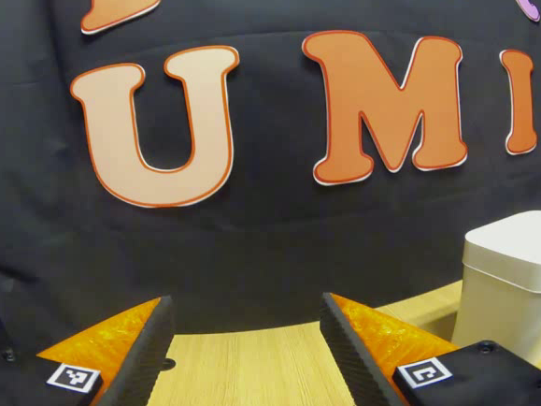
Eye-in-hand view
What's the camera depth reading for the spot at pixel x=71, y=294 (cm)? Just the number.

50.5

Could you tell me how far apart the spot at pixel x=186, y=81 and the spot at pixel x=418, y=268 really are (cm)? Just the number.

69.7

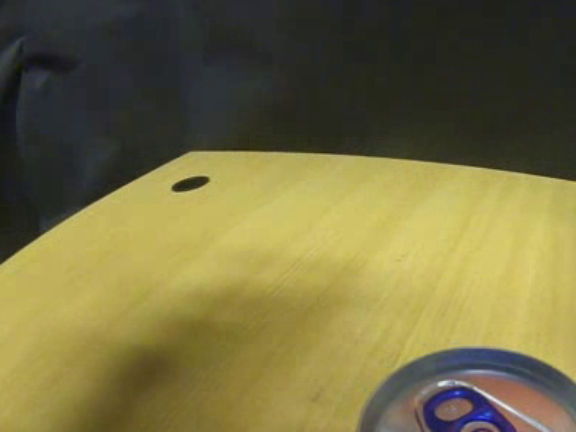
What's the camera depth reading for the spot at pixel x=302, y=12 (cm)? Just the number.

49.5

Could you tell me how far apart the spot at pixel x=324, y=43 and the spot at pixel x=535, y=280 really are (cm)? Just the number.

38.5

